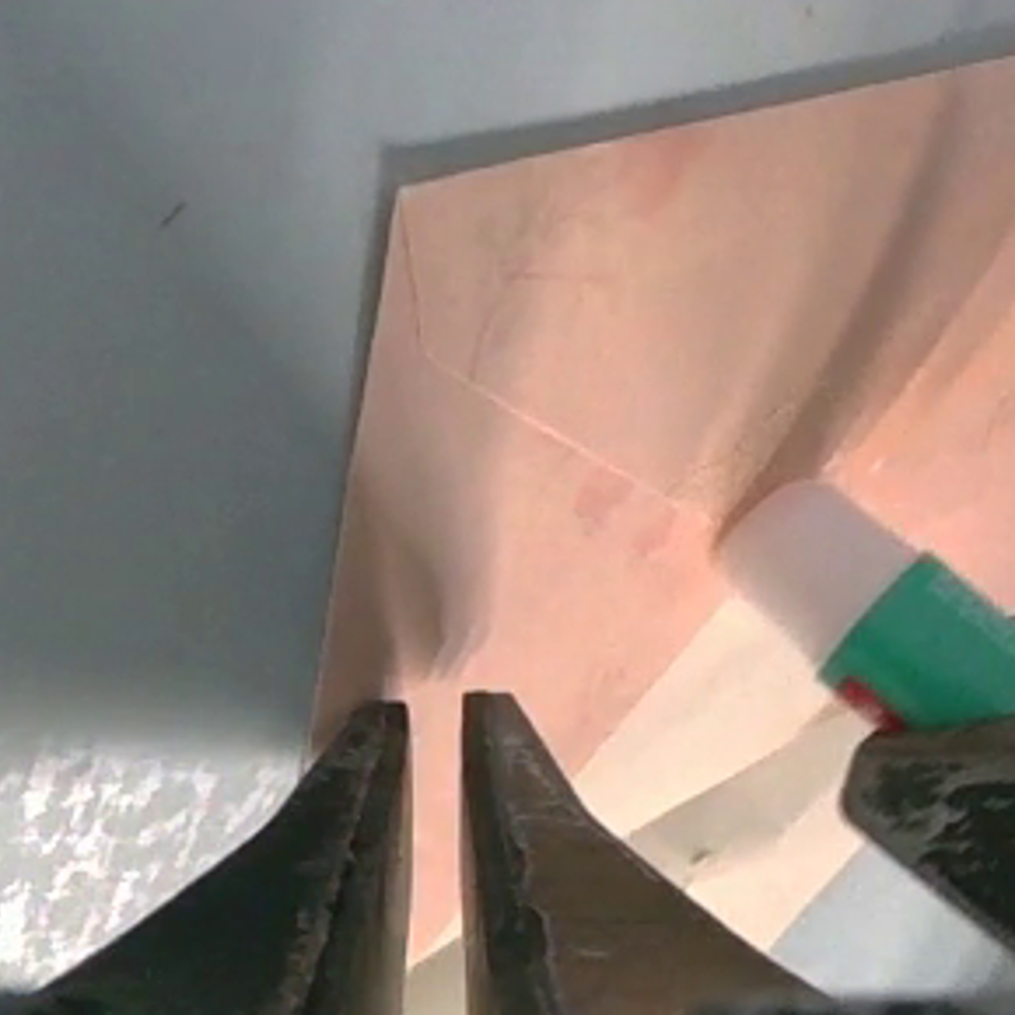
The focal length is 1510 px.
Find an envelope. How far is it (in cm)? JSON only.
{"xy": [845, 288], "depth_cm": 15.7}
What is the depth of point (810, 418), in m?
0.17
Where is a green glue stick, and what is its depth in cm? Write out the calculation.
Position in the image: (925, 656)
Opposite edges: (850, 705), (953, 573)
Apparent size = √((953 − 850)² + (705 − 573)²) = 167 px
Real size ≈ 1.8 cm
Distance = focal length × real size / apparent size = 1510 × 1.8 / 167 = 16.3 cm
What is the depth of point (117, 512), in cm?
11.0
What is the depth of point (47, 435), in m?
0.10
